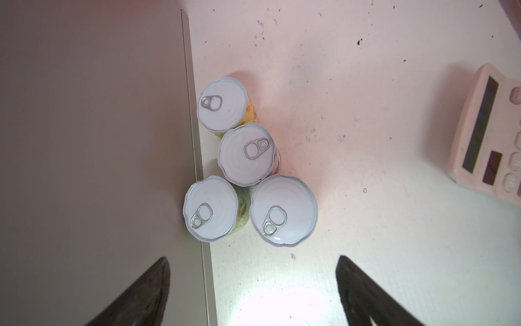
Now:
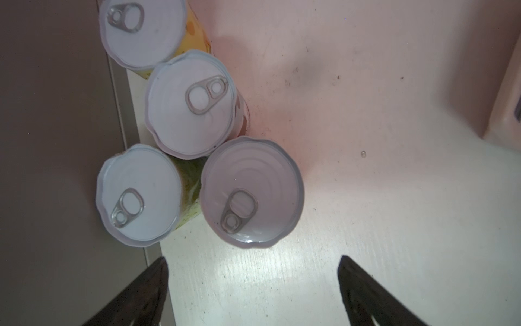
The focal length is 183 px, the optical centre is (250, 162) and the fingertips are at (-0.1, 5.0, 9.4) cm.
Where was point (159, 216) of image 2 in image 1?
[221, 222]
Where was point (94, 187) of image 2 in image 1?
[182, 201]
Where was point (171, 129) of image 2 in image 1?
[233, 167]
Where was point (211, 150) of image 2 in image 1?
[258, 181]
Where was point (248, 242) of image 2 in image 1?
[280, 244]
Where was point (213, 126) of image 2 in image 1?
[260, 167]
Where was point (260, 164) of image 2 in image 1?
[289, 192]
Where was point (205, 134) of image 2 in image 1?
[255, 171]
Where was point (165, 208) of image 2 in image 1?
[226, 217]
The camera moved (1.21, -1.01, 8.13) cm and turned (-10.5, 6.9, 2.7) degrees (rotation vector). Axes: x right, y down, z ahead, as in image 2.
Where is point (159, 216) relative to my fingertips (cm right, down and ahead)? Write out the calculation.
In image 1: (221, 222)
Lens distortion: small
Corrected for the turn = (221, 222) rotated by (10.5, -6.9, -2.7) degrees = (202, 189)
Parallax in x = 202 - 159 = 43 px
Pixels from centre = 202 - 250 = -48 px
Depth = (focal length · move right - pixels from centre · move ahead) / parallax = (183 · 1.21 - (-48) · 8.13) / 43 = (221.43 - (-390.24)) / 43 = 611.67 / 43 = 14.2 cm
Right of the camera ≈ -7.0 cm
Down from the camera ≈ 4.0 cm
Offset = (right, down, depth) - fingertips = (-7.0, 4.0, 14.2) - (-0.1, 5.0, 9.4) = (-6.9, -1.0, 4.8) cm
Would the fingertips close on that exact spot? no
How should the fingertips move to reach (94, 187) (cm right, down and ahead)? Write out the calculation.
In image 1: (182, 201)
Lens distortion: small
Corrected for the turn = (182, 201) rotated by (10.5, -6.9, -2.7) degrees = (159, 172)
Parallax in x = 159 - 94 = 65 px
Pixels from centre = 159 - 250 = -91 px
Depth = (focal length · move right - pixels from centre · move ahead) / parallax = (183 · 1.21 - (-91) · 8.13) / 65 = (221.43 - (-739.83)) / 65 = 961.26 / 65 = 14.8 cm
Right of the camera = (x - centre x) · depth / focal length = (94 - 250) · 14.8 / 183 = -12.6 cm
Down from the camera = (y - centre y) · depth / focal length = (187 - 162) · 14.8 / 183 = 2.0 cm
Offset = (right, down, depth) - fingertips = (-12.6, 2.0, 14.8) - (-0.1, 5.0, 9.4) = (-12.5, -3.0, 5.4) cm
Would the fingertips close on that exact spot? no
